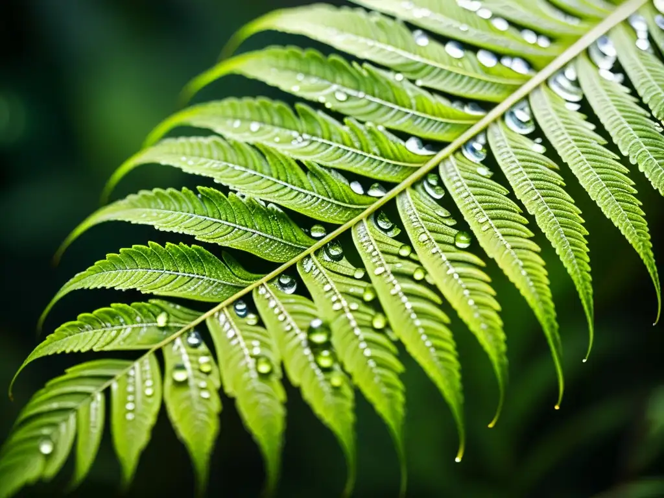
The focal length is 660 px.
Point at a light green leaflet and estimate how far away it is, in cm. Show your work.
Position in the image: (392, 49)
Edges: (246, 25), (517, 86)
Apparent span = sqrt((517 - 246)**2 + (86 - 25)**2) = 278 px
Physical span ~ 4.2 cm
Depth = focal length * physical span / apparent span = 660 * 4.2 / 278 = 10.0 cm
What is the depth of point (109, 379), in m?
0.080
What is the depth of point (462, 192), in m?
0.093
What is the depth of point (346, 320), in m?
0.084
